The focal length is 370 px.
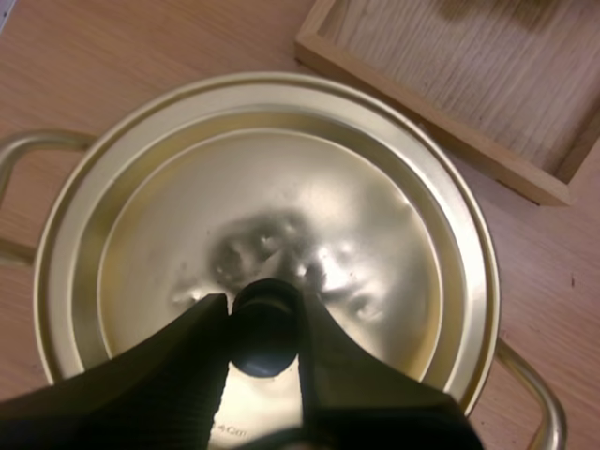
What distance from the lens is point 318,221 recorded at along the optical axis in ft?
0.47

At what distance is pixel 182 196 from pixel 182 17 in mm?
116

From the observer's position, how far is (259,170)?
0.463 feet

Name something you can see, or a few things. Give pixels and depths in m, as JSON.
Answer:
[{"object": "tray", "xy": [442, 130], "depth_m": 0.181}]

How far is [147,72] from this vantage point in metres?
0.20

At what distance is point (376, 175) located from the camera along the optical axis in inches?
5.53

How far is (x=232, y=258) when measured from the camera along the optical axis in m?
0.14

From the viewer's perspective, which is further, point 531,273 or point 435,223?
point 531,273

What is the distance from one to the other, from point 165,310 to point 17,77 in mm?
163

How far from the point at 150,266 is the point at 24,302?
124mm

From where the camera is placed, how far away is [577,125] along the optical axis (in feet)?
0.63

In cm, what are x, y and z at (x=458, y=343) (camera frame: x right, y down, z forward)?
(5.9, 4.6, 14.0)

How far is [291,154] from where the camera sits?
0.14 m

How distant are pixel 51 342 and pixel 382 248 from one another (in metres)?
0.13

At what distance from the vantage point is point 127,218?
5.61 inches

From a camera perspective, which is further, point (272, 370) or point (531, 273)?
point (531, 273)

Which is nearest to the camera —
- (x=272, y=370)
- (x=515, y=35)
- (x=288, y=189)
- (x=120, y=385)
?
(x=120, y=385)

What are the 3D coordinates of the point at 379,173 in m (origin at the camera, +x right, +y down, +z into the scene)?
(0.028, -0.019, 0.140)
